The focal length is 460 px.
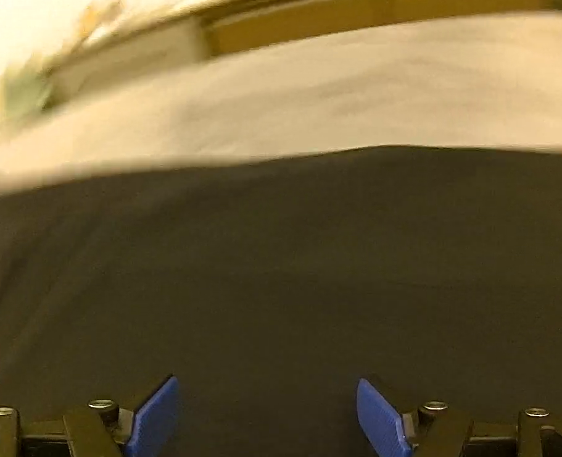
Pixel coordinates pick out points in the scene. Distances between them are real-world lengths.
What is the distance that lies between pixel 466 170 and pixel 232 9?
4.460 ft

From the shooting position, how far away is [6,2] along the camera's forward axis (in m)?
1.649

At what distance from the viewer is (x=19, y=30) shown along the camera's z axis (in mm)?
1740

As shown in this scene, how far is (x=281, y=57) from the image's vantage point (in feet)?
1.893

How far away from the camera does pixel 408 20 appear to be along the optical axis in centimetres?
136.1

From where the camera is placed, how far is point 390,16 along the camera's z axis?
136.3cm

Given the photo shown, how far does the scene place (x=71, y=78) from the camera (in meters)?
1.566

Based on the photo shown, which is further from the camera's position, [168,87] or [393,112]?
[168,87]

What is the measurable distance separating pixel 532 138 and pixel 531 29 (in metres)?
0.331

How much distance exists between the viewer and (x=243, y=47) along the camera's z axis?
1.471m

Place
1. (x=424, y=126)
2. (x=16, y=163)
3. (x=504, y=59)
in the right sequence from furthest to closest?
(x=16, y=163) > (x=504, y=59) > (x=424, y=126)

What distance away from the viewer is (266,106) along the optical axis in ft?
1.475

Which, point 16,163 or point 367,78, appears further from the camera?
point 16,163

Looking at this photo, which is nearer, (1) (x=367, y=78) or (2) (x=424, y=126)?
(2) (x=424, y=126)

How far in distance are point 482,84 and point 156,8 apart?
1700 millimetres

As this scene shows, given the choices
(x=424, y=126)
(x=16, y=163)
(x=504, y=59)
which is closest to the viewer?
(x=424, y=126)

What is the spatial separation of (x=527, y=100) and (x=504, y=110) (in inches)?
1.31

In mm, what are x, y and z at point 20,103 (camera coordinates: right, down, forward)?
(-1187, -613, 1822)

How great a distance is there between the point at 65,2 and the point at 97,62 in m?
0.492

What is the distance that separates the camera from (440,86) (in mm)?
407

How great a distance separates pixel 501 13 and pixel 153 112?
1.317m

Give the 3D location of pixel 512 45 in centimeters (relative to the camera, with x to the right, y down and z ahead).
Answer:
(27.9, -22.9, 47.4)

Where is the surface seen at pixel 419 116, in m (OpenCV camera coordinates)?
(0.115, -0.096, 0.364)
